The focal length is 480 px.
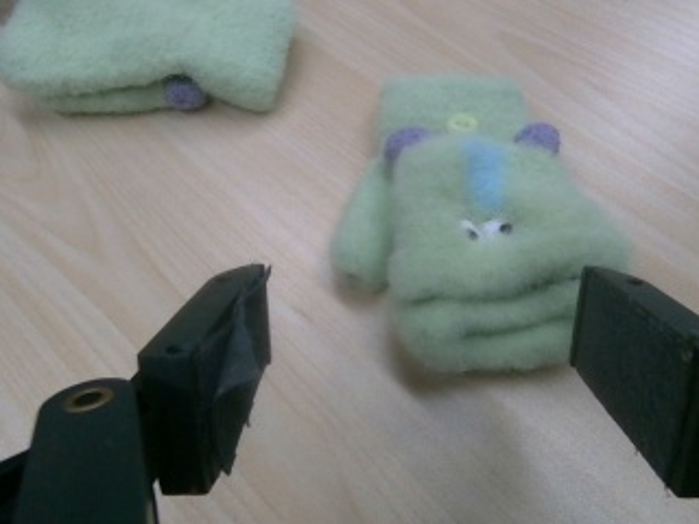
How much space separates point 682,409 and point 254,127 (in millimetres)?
172

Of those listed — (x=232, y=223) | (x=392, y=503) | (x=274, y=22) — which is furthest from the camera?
(x=274, y=22)

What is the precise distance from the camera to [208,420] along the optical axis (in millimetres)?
69

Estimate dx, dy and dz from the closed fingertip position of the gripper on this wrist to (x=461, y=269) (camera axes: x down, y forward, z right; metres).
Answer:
(-0.004, 0.014, 0.015)

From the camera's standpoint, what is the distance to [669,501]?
0.376ft

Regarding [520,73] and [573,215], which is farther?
[520,73]

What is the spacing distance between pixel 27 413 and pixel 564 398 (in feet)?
0.497

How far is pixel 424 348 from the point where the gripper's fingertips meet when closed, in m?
0.020

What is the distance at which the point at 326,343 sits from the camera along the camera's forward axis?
0.144m

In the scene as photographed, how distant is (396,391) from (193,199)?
10.1cm

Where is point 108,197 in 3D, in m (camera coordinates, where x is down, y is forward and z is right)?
(-0.024, 0.178, -0.088)

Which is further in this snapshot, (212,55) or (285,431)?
(212,55)

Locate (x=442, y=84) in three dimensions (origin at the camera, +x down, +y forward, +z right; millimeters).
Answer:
(-68, 178, 35)

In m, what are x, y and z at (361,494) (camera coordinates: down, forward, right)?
(0.060, 0.121, 0.003)

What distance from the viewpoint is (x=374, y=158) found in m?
0.182

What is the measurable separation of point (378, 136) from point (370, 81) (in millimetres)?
45

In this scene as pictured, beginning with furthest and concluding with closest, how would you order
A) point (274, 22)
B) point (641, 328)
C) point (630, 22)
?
point (630, 22) → point (274, 22) → point (641, 328)

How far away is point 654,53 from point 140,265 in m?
0.233

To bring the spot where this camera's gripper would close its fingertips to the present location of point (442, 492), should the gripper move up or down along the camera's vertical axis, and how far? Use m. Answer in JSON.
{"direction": "down", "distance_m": 0.053}

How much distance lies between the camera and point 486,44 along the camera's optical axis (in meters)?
0.215

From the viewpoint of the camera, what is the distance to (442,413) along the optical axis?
0.130 m

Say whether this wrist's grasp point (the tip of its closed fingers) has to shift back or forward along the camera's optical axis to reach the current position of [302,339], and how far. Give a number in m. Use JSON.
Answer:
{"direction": "forward", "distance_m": 0.033}

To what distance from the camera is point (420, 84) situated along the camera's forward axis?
18.0 centimetres

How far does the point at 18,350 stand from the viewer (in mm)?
149

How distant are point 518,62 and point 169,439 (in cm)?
20.7

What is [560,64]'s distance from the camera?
0.206 meters
